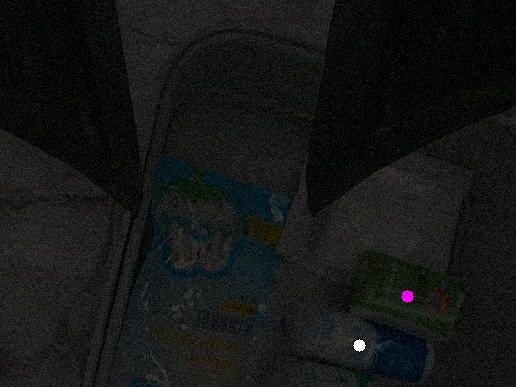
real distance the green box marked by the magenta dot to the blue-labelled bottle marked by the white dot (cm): 4.0
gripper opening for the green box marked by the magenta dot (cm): 3.8
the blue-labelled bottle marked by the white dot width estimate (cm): 3.0
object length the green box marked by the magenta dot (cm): 6.2
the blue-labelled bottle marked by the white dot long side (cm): 9.2
